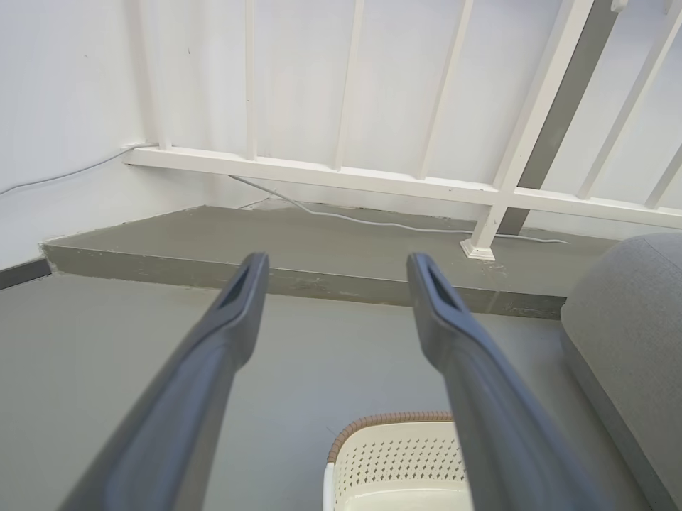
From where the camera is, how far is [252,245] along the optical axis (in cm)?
81.4

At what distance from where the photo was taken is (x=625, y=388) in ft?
1.76

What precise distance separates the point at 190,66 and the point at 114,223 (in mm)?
408

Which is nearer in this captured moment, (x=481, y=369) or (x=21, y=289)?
(x=481, y=369)

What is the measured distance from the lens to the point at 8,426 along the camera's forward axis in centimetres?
48.2

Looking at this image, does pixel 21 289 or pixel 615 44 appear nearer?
pixel 21 289

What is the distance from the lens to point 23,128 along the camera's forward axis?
57.6 centimetres

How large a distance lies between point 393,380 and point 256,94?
62.5cm

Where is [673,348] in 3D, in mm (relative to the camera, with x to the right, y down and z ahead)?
(451, 127, 473)

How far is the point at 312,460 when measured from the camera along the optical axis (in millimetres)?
520

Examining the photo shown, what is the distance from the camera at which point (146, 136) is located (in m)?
0.74

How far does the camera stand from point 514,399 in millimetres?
64

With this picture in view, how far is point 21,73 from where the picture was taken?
534 mm

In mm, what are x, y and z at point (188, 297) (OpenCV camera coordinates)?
(-337, 91, 751)

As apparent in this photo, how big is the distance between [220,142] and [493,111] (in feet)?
2.46

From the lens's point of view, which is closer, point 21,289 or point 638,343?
point 638,343

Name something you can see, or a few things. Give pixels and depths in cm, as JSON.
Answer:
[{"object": "seat", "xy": [675, 348], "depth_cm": 47.1}]

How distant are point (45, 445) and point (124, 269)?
0.37 m
